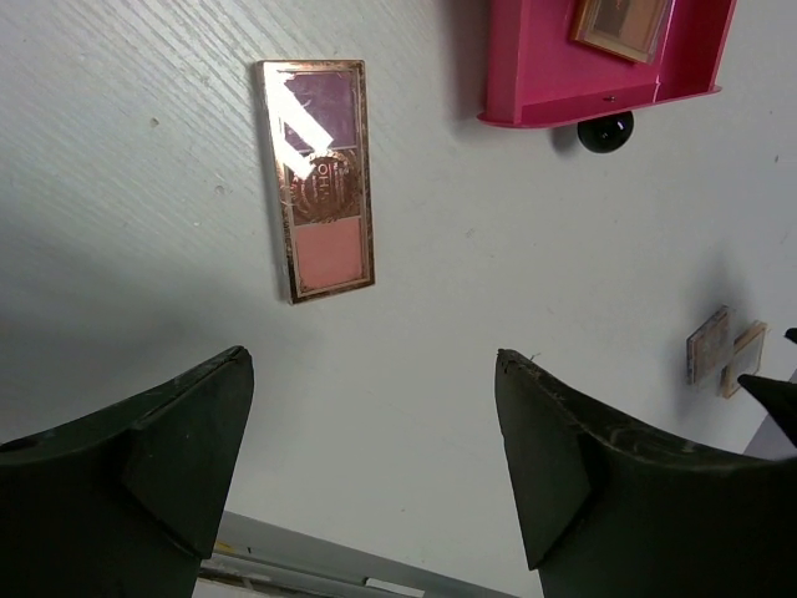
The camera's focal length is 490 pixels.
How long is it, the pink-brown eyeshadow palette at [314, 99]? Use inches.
It's about 4.1 inches long.
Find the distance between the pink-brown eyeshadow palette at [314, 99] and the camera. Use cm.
20.5 centimetres from the camera.
